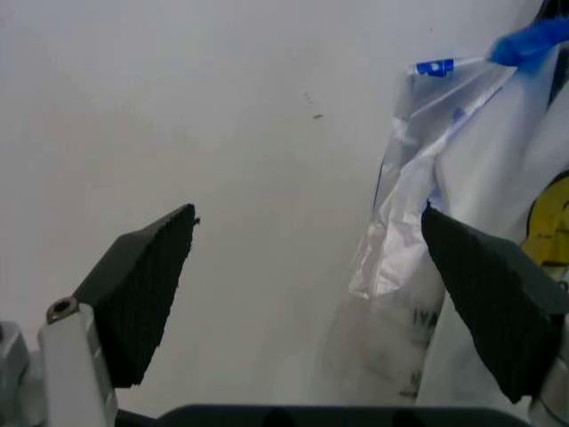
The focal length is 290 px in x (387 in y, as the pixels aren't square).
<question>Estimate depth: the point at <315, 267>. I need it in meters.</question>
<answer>0.393 m</answer>
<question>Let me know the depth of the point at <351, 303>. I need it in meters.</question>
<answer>0.401 m</answer>
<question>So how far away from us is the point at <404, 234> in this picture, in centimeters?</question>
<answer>30.4 cm</answer>
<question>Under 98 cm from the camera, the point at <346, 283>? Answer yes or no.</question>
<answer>yes</answer>
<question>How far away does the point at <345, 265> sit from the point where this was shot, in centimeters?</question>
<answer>39.2 cm</answer>
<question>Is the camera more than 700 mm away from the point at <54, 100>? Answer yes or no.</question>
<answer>no</answer>
